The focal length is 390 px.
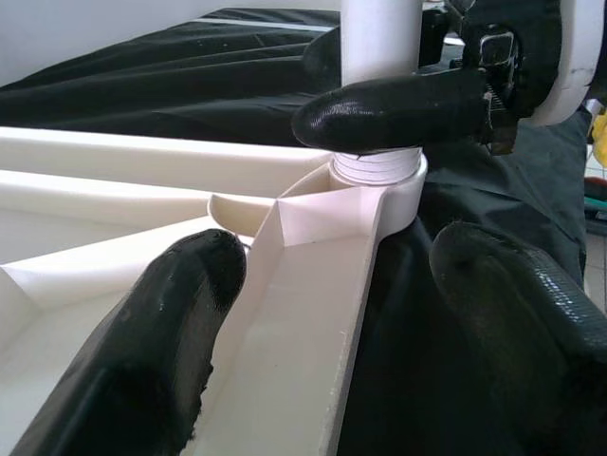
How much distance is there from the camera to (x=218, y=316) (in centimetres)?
8.7

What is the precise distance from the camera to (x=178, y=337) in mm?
63

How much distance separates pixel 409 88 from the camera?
14.2cm

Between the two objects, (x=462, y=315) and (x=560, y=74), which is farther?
(x=560, y=74)

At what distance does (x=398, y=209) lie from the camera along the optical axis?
23.4 cm

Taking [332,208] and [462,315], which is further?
[332,208]

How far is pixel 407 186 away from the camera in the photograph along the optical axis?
22.5 centimetres

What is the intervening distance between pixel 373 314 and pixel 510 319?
0.482 ft

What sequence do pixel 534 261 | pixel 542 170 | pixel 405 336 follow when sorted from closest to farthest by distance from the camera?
pixel 534 261, pixel 405 336, pixel 542 170

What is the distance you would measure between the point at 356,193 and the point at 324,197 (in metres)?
0.02

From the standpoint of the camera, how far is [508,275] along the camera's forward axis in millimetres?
71

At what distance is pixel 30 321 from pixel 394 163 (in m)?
0.22

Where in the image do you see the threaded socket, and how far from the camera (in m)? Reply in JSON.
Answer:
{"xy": [403, 205], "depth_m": 0.233}

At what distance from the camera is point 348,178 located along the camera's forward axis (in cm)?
22.4

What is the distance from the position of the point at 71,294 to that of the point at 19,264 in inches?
1.28

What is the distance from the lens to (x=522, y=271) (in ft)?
0.23

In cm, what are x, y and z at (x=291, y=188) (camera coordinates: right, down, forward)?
(-0.7, -2.3, 22.1)

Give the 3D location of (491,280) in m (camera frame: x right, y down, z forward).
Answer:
(0.037, 0.010, 0.075)
